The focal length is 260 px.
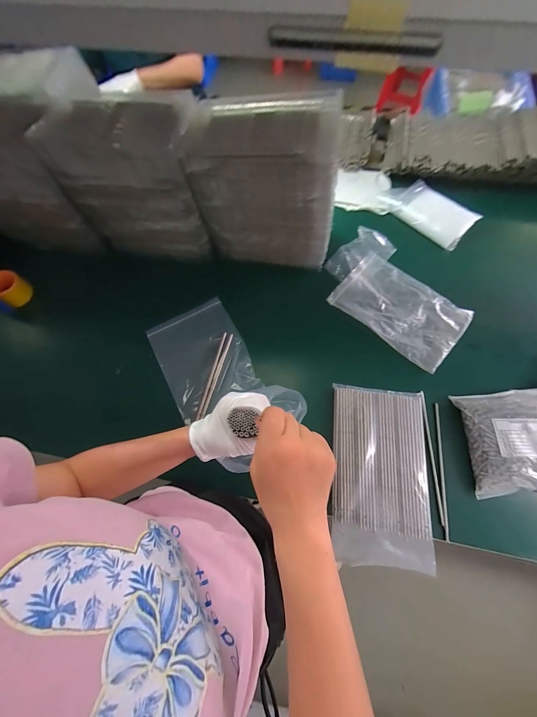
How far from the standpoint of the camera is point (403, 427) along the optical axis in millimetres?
544

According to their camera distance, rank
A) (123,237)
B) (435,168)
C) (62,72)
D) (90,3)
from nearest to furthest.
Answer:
(90,3)
(62,72)
(123,237)
(435,168)

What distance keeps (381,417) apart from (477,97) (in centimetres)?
114.5

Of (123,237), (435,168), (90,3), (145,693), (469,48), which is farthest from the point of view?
(435,168)

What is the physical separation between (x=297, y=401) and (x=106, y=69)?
3.367 feet

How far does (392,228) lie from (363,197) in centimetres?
12.6

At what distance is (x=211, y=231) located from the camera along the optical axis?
61.0 cm

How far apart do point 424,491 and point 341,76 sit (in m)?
2.247

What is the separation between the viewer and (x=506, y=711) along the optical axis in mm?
1045

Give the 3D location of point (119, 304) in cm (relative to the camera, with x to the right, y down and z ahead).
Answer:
(-44.6, -16.2, 79.1)

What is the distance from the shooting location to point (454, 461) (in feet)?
1.723

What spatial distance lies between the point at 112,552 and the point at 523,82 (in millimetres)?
1595

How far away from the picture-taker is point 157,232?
24.00 inches

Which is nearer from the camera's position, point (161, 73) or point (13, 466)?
point (13, 466)

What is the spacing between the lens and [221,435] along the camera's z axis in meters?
0.331

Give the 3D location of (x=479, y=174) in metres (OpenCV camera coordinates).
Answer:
(0.576, -0.503, 0.720)

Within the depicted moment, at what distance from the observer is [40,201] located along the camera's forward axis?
0.526 m

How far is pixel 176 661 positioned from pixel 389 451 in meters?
0.461

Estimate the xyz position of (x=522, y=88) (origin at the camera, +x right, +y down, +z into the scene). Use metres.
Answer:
(0.848, -0.900, 0.880)

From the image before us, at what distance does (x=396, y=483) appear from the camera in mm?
499

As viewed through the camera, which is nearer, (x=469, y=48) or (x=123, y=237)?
(x=469, y=48)

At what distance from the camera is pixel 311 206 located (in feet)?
1.727

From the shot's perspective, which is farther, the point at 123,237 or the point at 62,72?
the point at 123,237
